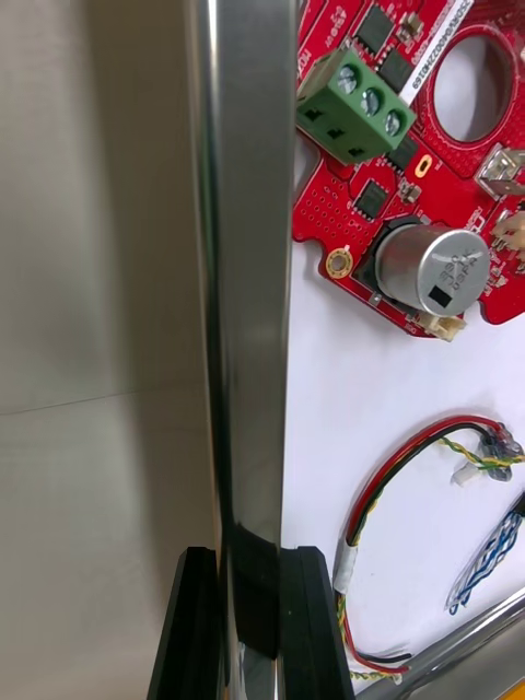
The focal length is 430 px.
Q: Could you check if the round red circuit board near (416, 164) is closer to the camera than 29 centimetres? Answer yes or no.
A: yes
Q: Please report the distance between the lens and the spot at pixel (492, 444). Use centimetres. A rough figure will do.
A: 19 centimetres
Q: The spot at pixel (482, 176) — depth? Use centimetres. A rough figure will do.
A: 13 centimetres
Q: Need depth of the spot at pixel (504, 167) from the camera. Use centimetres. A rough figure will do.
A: 13 centimetres
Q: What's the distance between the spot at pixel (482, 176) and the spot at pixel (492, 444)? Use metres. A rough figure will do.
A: 0.12 metres
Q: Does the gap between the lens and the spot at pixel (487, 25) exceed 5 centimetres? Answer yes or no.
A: yes
